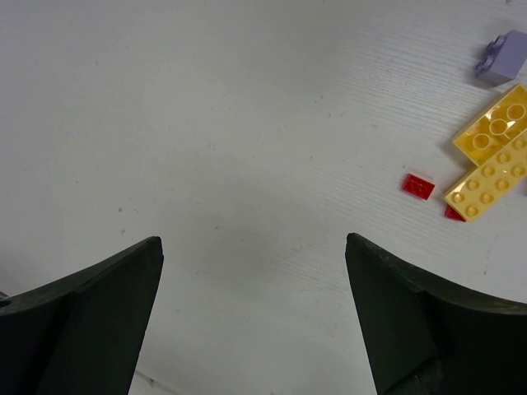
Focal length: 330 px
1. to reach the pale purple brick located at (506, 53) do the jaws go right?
Yep.
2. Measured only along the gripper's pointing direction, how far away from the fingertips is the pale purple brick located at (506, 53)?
15.7 cm ahead.
